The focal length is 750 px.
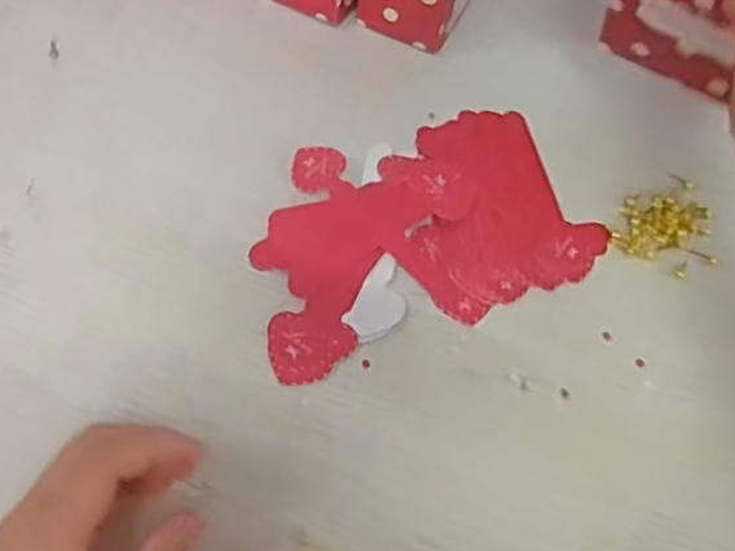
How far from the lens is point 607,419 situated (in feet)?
1.376

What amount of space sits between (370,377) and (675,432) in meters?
0.161

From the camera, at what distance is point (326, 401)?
15.67 inches

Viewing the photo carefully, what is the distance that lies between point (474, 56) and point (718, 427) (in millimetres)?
272

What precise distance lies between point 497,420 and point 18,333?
257 millimetres

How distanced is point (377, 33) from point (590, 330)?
24.0 cm

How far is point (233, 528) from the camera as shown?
35.8 centimetres

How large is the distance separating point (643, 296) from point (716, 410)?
6.8 centimetres

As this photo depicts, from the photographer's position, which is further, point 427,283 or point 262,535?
point 427,283

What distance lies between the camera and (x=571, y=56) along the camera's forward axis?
1.724ft

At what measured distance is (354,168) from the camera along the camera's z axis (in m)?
0.458

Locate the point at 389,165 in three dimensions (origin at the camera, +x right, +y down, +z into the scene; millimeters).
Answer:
(13, -69, 464)

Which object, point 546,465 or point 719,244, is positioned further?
point 719,244

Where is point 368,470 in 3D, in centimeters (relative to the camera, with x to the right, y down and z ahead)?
(-0.1, 9.5, 38.7)

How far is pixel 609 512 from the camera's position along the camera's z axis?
1.318 ft

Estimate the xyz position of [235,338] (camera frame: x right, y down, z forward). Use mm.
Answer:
(-72, 33, 405)

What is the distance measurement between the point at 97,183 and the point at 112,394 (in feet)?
0.441

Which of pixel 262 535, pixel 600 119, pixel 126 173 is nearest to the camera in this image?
pixel 262 535

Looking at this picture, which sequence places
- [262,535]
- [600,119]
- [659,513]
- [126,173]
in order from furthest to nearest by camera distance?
1. [600,119]
2. [126,173]
3. [659,513]
4. [262,535]

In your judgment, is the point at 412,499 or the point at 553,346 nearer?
the point at 412,499

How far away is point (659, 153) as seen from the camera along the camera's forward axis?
1.632 ft

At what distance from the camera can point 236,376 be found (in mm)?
394

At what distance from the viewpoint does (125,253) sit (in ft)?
1.385
